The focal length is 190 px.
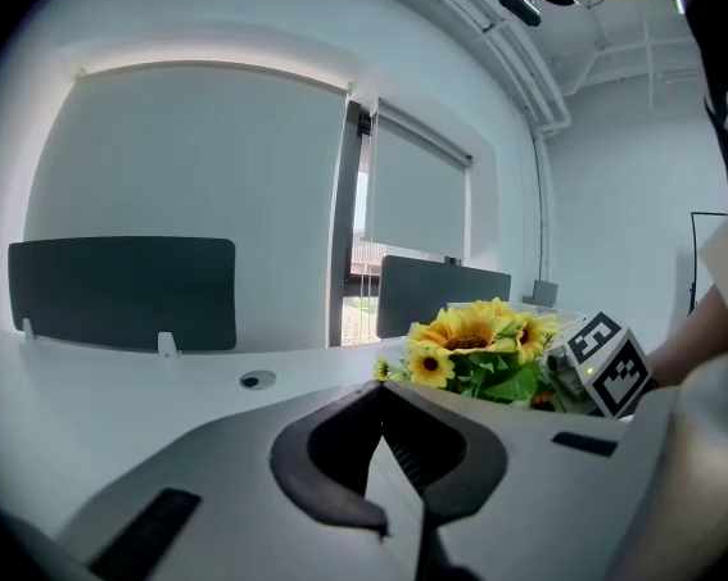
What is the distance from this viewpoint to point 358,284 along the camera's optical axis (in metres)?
0.816

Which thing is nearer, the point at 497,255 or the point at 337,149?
the point at 337,149

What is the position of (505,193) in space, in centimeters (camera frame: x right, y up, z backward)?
(83.5, 58.8, -91.2)

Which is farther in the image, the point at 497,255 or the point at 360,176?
the point at 497,255

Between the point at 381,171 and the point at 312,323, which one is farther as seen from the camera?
the point at 381,171

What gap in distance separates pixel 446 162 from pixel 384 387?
3.969 ft

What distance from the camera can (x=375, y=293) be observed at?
86.9 centimetres

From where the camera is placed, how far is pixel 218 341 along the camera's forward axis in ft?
1.177

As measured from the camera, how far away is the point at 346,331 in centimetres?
79.9

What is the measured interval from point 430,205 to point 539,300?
108.4 centimetres

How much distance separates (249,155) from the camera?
18.59 inches

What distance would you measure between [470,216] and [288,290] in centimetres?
106.8

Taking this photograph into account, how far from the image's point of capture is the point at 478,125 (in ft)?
2.488

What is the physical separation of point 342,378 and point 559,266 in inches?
92.61

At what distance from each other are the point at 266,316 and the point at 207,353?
20.9cm

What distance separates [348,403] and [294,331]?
1.876ft

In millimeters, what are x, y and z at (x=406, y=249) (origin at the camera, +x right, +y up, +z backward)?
(204, 200, -911)

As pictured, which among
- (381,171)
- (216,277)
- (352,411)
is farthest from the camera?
(381,171)

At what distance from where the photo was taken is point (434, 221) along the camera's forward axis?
2.960ft

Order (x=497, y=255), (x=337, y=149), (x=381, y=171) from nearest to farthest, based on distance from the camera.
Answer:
(x=337, y=149) < (x=381, y=171) < (x=497, y=255)

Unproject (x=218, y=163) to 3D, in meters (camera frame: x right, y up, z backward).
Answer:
(-0.429, 0.366, -0.436)

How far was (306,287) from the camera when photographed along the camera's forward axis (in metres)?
0.603

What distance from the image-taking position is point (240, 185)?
47.7 centimetres
